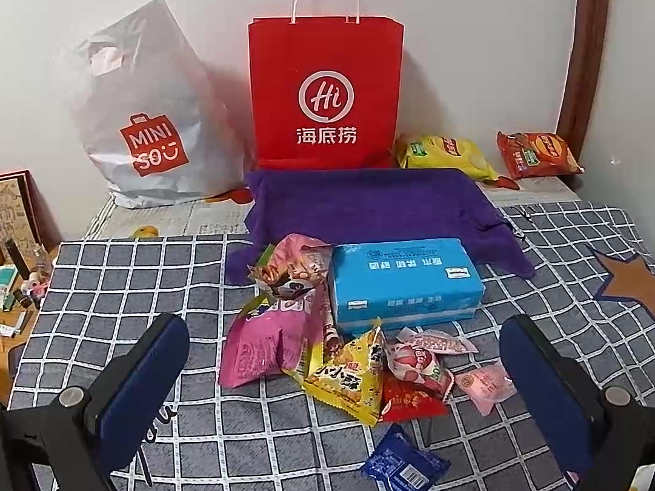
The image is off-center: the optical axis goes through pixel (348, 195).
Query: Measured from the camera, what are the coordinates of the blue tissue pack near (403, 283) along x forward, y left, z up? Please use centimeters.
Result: (36.1, -5.8, -7.1)
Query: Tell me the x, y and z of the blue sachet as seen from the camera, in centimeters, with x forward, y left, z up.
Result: (23.9, -4.8, -20.3)
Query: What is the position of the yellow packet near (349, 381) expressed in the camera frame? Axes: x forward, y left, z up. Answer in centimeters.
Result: (28.6, -0.4, -14.1)
